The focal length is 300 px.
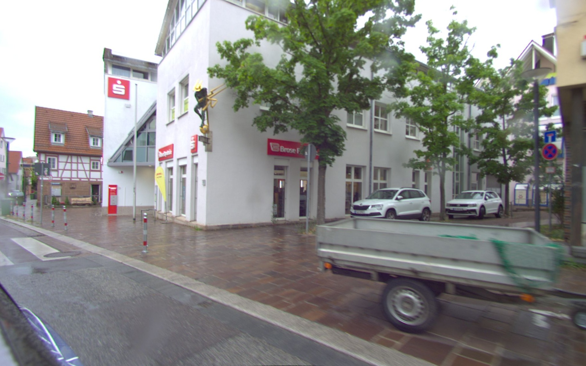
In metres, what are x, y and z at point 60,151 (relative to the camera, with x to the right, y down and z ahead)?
(-24.23, -3.18, 32.35)

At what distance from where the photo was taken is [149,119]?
59.3 feet

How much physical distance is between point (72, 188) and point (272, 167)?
100 feet

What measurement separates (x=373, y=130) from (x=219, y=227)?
9674 mm

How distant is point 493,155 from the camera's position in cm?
2171

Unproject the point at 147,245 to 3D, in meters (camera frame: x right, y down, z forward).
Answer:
(-9.37, 4.13, 20.18)

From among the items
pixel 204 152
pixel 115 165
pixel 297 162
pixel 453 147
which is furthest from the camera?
pixel 115 165

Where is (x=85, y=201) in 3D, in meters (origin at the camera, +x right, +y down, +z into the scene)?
(-19.60, 1.80, 29.39)

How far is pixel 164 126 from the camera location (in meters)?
16.4

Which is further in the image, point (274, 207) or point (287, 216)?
point (287, 216)

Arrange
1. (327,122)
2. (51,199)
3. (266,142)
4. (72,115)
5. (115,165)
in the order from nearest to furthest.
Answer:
(327,122)
(266,142)
(115,165)
(51,199)
(72,115)

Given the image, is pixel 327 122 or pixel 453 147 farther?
pixel 453 147

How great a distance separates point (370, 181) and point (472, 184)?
38.6 feet

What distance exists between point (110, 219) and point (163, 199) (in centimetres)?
560

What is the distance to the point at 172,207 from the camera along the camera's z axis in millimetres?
15331

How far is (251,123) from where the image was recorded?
12046mm

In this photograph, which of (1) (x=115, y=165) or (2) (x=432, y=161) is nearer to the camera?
(2) (x=432, y=161)

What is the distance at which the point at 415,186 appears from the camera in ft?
62.6

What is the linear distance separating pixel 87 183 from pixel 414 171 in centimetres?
3381

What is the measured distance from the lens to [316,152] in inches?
383

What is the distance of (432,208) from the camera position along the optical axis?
1395 cm

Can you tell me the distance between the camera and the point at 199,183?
12423mm

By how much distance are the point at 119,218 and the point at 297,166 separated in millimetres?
12851
